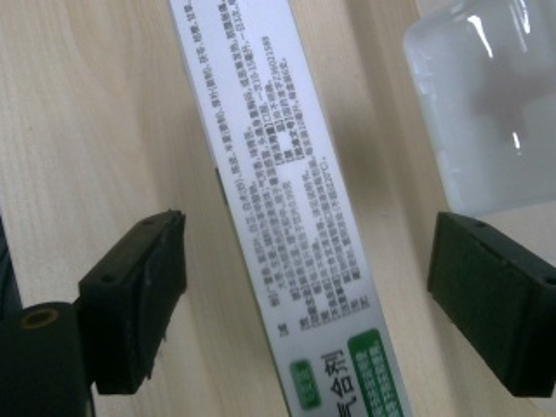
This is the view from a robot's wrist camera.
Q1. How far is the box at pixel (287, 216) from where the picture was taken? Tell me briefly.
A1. 0.084 metres, roughly.

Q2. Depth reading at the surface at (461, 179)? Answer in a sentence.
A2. It's roughly 0.127 metres from the lens.

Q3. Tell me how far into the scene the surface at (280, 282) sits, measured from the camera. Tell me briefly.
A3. 0.084 metres from the camera.

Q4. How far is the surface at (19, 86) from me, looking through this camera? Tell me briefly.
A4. 0.168 metres, roughly.

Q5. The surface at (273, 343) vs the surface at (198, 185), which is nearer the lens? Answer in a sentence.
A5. The closer one is the surface at (273, 343).

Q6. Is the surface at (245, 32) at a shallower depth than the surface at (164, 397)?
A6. Yep.

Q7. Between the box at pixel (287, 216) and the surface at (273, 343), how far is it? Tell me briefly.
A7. Close to 0.029 metres.

